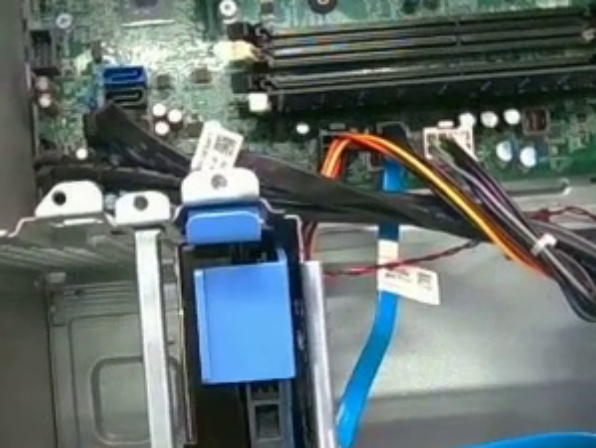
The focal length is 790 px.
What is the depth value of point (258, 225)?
17.6 cm
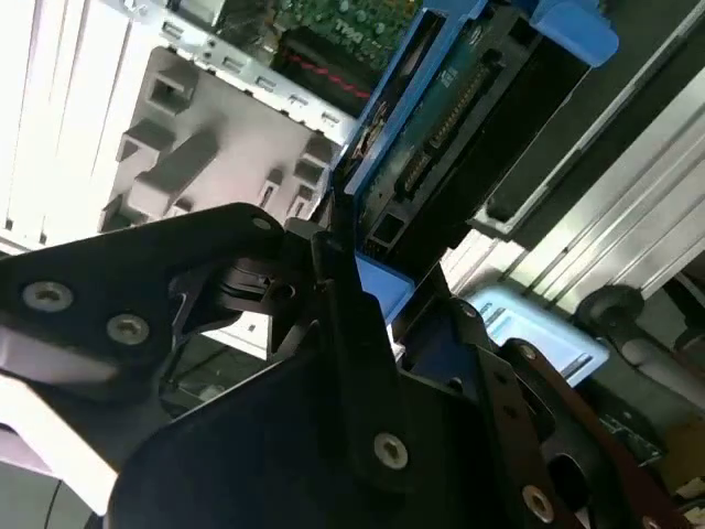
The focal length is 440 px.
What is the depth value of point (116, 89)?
43.7 cm
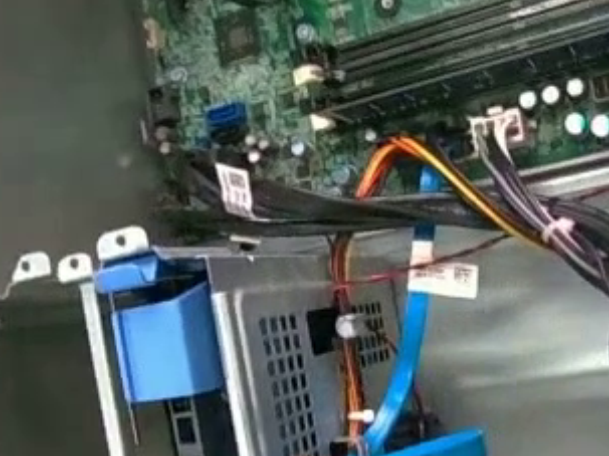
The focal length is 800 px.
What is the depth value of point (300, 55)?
36.0 cm
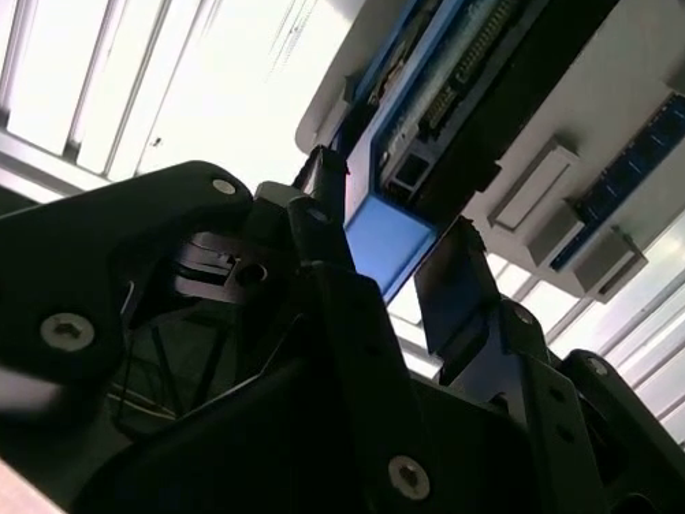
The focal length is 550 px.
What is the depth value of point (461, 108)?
12.9 cm
